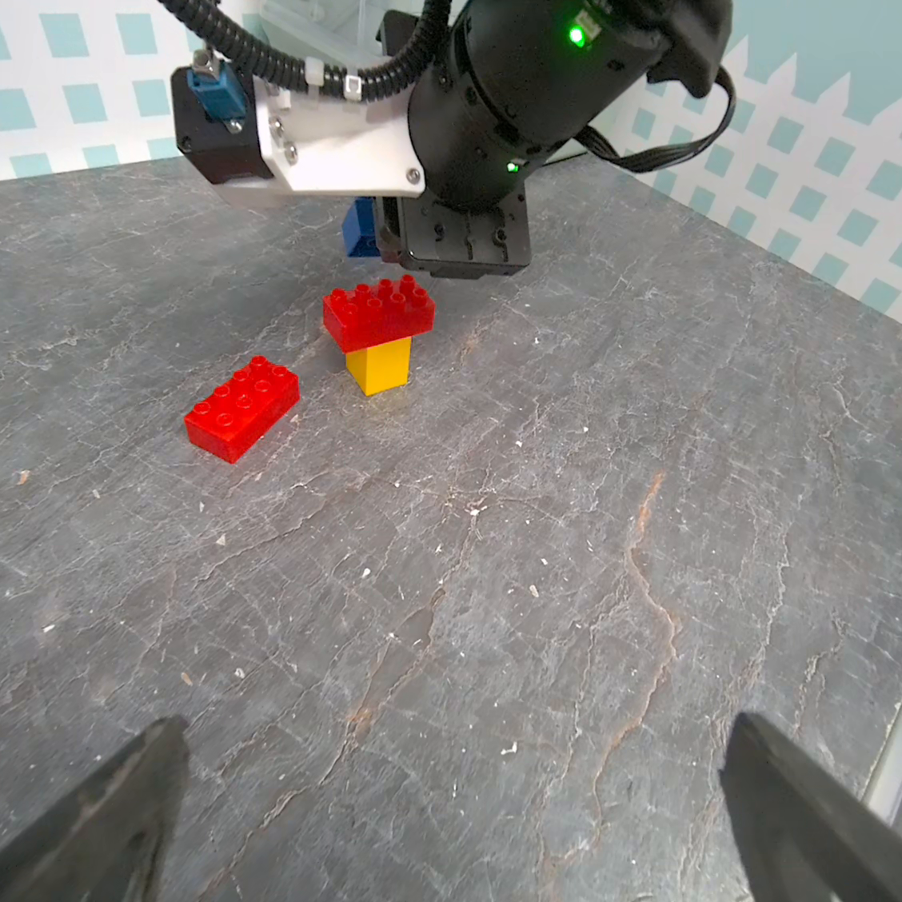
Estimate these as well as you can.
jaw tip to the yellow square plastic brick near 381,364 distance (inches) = 10.9
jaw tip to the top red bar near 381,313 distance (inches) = 10.5
